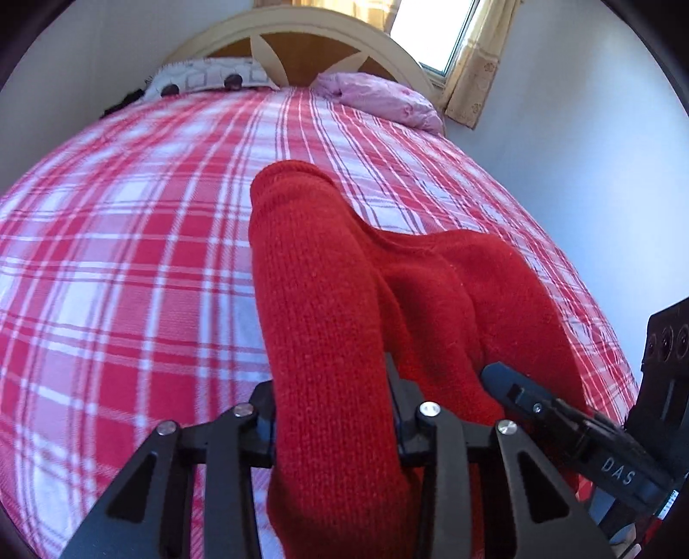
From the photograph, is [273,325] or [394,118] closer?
[273,325]

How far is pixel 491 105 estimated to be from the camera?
1247 millimetres

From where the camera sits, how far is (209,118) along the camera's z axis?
48.4 centimetres

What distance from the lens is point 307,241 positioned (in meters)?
0.122

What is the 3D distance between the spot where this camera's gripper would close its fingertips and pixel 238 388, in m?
0.067

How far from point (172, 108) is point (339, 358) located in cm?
89.1

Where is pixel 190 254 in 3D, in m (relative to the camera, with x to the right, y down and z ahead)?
(-0.127, -0.035, 0.203)

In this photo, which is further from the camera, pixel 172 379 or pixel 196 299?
pixel 196 299

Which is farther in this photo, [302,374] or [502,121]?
[502,121]

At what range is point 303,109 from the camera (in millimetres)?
690

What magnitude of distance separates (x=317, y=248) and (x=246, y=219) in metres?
0.169

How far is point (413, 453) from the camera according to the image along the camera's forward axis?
2.63 inches

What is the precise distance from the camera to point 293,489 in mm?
61

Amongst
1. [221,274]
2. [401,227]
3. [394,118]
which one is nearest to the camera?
[221,274]

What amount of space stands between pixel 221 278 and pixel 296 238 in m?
0.106

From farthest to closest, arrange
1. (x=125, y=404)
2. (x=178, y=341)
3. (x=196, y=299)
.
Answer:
(x=196, y=299)
(x=178, y=341)
(x=125, y=404)

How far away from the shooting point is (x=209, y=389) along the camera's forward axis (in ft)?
0.465

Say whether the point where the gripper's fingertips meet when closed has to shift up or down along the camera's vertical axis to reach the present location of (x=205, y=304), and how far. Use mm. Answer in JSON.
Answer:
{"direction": "up", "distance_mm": 28}

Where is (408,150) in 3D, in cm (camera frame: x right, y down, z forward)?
(20.2, -40.3, 63.5)

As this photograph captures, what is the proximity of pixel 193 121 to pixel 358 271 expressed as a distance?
0.634 metres

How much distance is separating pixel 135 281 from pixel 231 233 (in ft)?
0.339

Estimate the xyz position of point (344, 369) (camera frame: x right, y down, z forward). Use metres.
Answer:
(0.003, 0.024, 0.082)

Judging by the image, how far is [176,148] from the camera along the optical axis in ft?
1.104

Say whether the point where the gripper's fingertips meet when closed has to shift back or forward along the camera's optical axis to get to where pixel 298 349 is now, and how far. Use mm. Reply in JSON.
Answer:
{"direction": "back", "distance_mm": 44}

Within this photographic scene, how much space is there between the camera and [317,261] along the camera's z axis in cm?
11.3

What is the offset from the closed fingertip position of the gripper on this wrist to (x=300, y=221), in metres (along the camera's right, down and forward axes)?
(-0.018, -0.073, 0.003)

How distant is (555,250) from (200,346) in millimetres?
828
